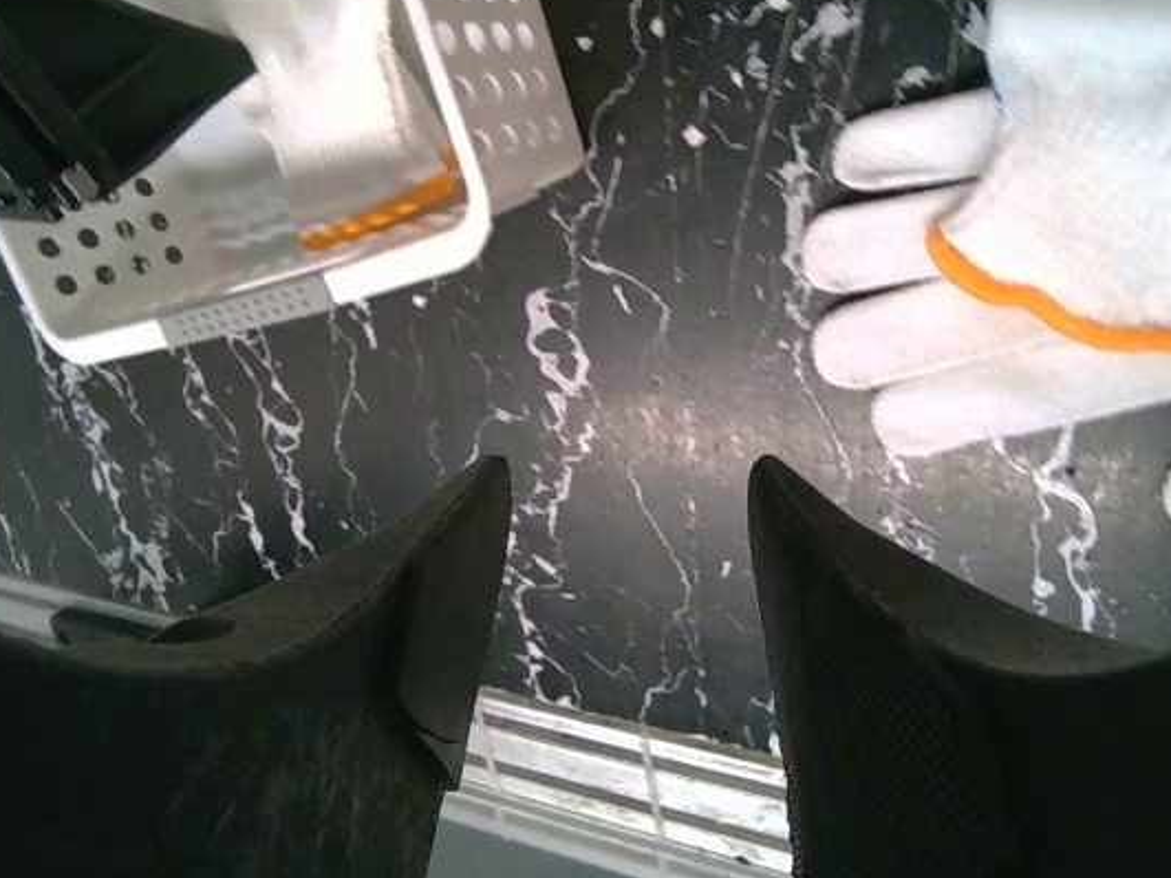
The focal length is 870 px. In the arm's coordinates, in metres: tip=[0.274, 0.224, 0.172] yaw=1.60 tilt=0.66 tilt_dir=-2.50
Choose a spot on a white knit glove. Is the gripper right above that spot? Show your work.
White knit glove: at (1154, 212)
Spot straight below the gripper: (827, 282)
Error right in the picture ≈ 0.089 m
Error up in the picture ≈ 0.031 m
Picture right, in the arm's axes = (cos(yaw), sin(yaw)) = (cos(1.60), sin(1.60)) = (-0.029, 1.000)
Picture up, in the arm's axes = (-sin(yaw), cos(yaw)) = (-1.000, -0.029)
Move = error right × picture right + error up × picture up = 0.089 × (-0.029, 1.000) + 0.031 × (-1.000, -0.029) = (-0.034, 0.088) m
Goal = tip + move = (0.274, 0.224) + (-0.034, 0.088) = (0.240, 0.312) m
Distance to move = √((-0.034)² + 0.088²) = 0.094 m
Lined up (within 0.02 m)? 0.094 ≥ 0.02, so no
